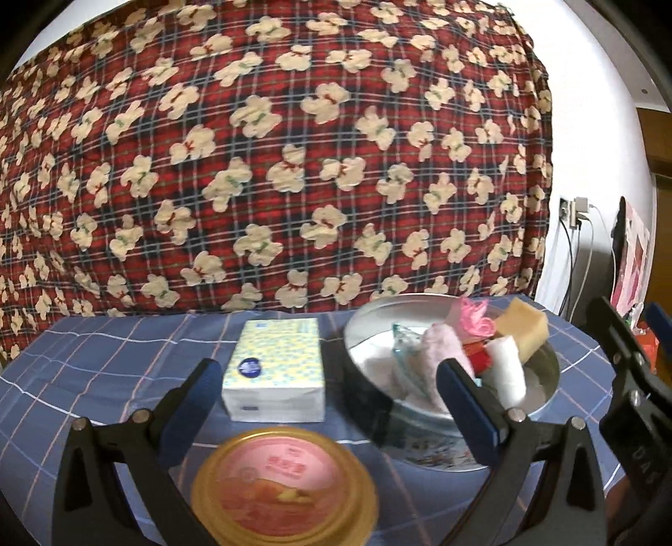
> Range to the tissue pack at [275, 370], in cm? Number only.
22.3
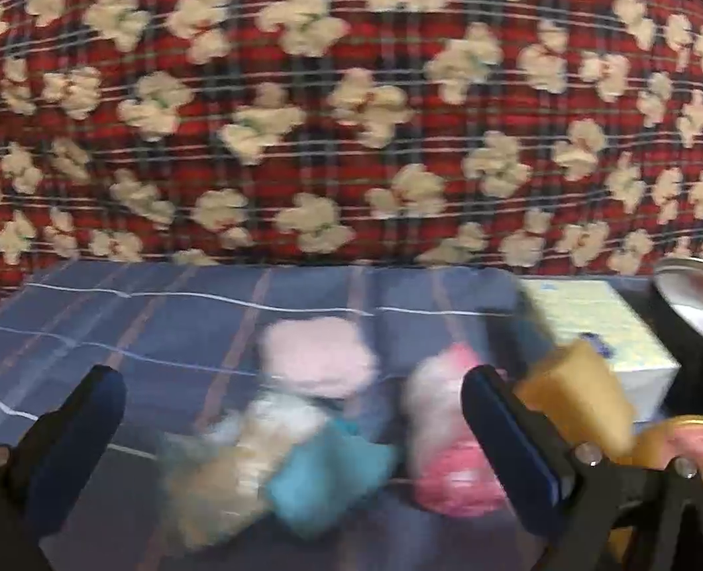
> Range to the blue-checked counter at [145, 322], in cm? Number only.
31.9
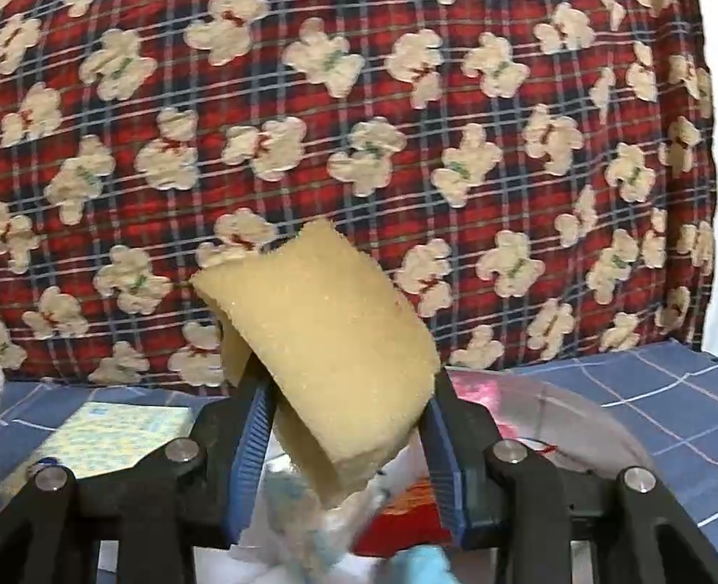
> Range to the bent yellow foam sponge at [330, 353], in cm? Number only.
10.3
